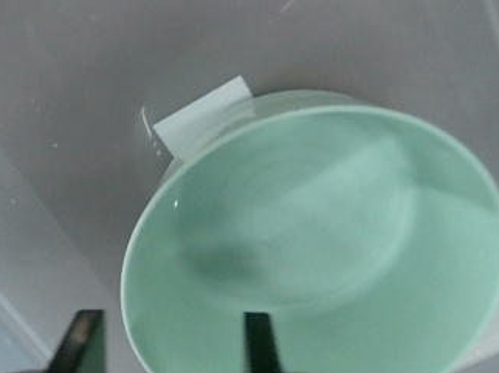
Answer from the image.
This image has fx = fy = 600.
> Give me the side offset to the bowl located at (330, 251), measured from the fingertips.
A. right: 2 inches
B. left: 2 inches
A
